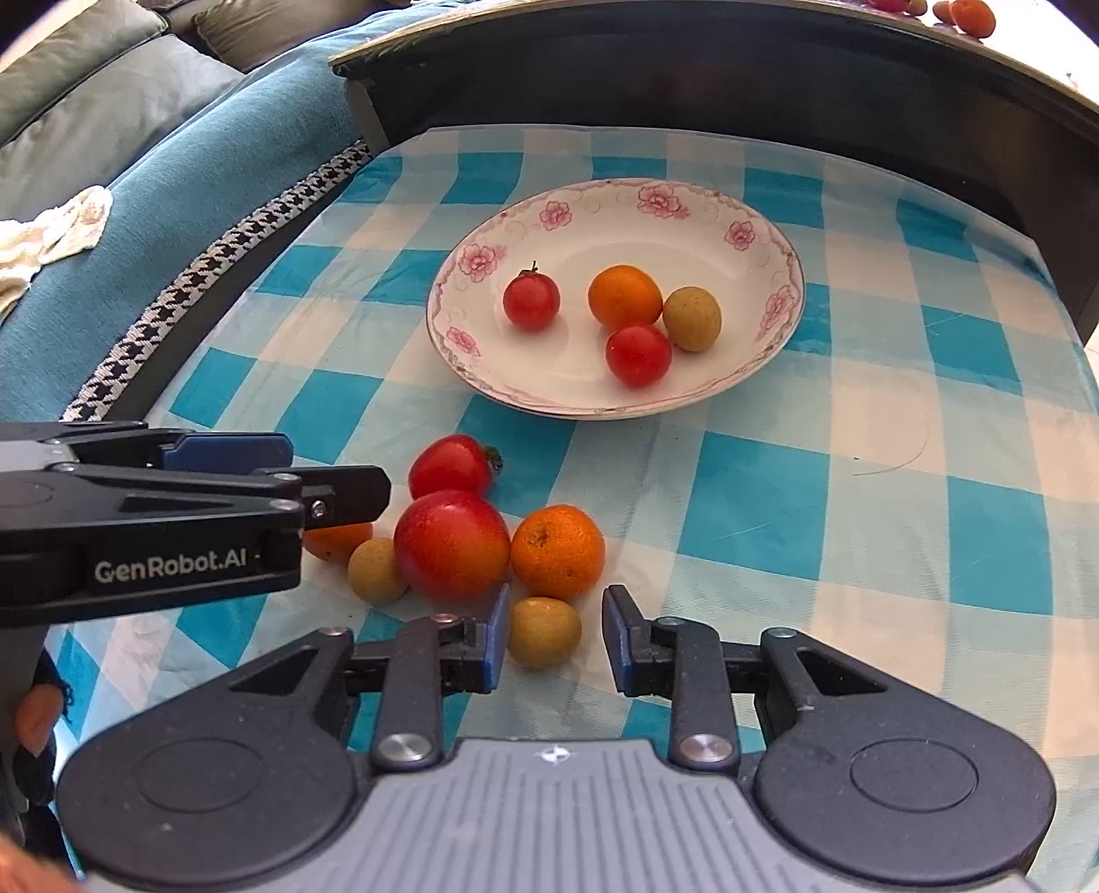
What's the camera depth reading for the big red tomato at (455, 463), in inches? Digits only.

7.7

How far does the red fruit at (452, 544) lie from the point of view of this shot, in inches? Digits only.

6.6

Check whether the width of the red fruit at (452, 544) is under 0.7 in.

no

